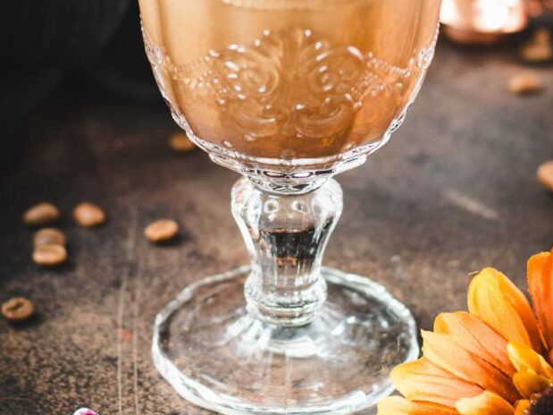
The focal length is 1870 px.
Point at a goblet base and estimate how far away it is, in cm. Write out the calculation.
Location: (282, 355)
Endpoints: (153, 351), (418, 349)
Span in the image = √((418 − 153)² + (351 − 349)²) = 265 px
True span ≈ 7.6 cm
Distance from the camera = focal length × true span / span in the image = 1870 × 7.6 / 265 = 53.6 cm
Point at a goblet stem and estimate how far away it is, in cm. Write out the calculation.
Location: (287, 249)
Endpoints: (284, 326), (287, 194)
Span in the image = √((287 − 284)² + (326 − 194)²) = 132 px
True span ≈ 3.7 cm
Distance from the camera = focal length × true span / span in the image = 1870 × 3.7 / 132 = 52.4 cm
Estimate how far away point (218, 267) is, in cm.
57.3
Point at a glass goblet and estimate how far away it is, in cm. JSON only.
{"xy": [285, 110], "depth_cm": 47.1}
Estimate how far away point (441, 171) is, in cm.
62.1
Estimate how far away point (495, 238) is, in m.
0.582
